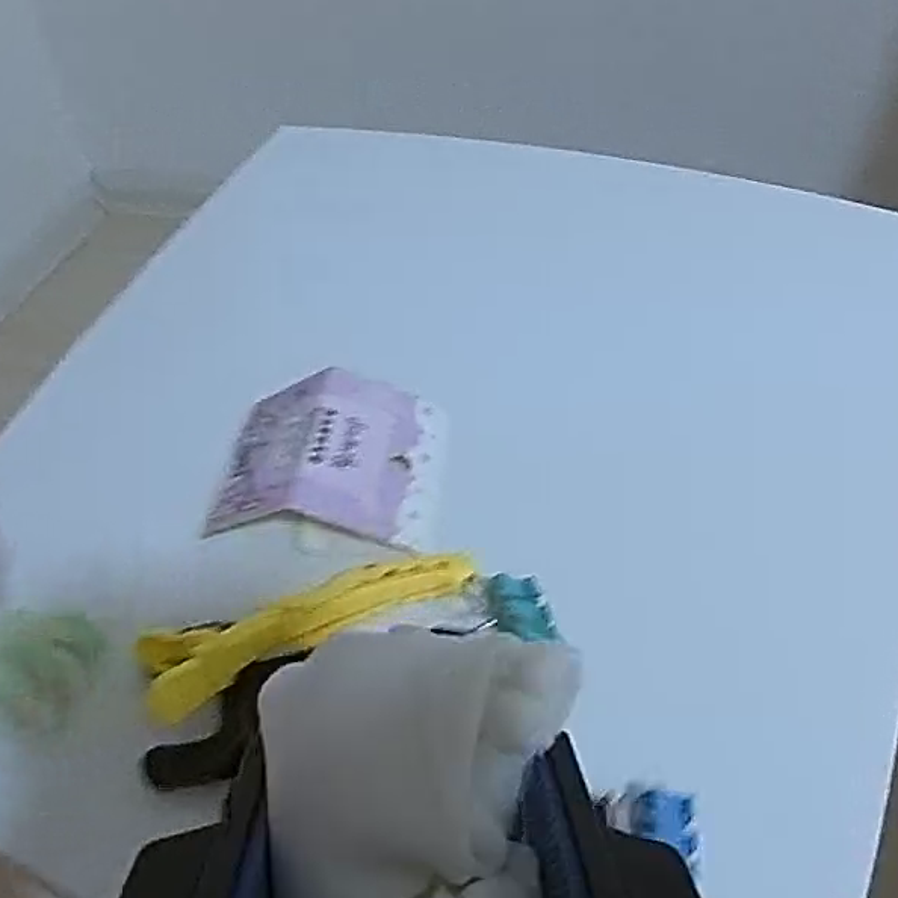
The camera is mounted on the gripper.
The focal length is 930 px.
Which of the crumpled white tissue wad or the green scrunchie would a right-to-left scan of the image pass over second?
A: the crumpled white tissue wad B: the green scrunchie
B: the green scrunchie

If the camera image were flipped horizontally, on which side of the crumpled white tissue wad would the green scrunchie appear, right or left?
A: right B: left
A: right

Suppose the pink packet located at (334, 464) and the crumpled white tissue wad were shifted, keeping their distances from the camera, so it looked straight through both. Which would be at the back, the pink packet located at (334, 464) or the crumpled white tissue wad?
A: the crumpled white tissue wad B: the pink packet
B: the pink packet

